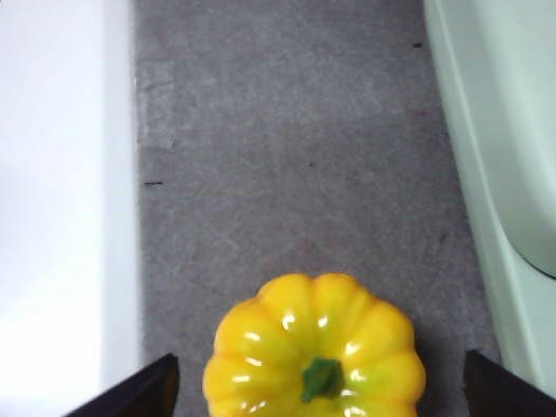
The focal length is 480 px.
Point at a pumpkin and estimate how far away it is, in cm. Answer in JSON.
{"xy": [315, 386], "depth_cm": 15.0}
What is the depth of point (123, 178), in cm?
23.9
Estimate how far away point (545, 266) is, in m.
0.159
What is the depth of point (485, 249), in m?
0.183
